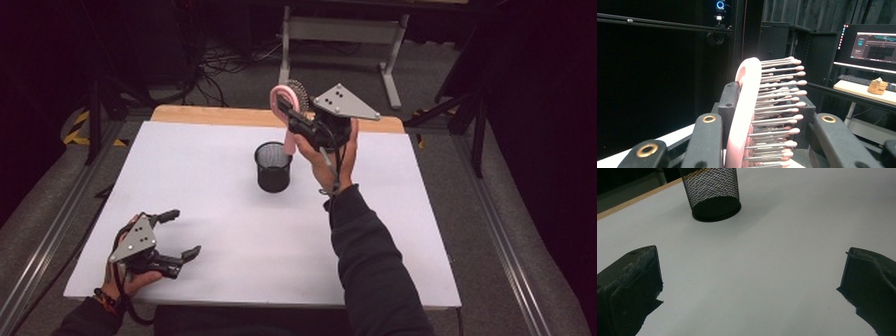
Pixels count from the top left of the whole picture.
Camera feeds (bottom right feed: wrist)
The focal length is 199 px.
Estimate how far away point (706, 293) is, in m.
0.20
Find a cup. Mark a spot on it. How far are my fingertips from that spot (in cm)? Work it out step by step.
Where the fingertips would meet: pixel (746, 254), depth ~ 10.8 cm
Cup: pixel (713, 188), depth ~ 28.6 cm
Forward = object depth - fingertip depth = 28.6 - 10.8 = 17.8 cm
Right of the fingertips ~ -4.0 cm
Down from the fingertips ~ -10.3 cm
Straight-line distance = sqrt(forward**2 + right**2 + down**2) = sqrt(17.8**2 + (-4.0)**2 + (-10.3)**2) = 21.0 cm
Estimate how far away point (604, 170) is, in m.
1.46
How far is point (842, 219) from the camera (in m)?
0.27
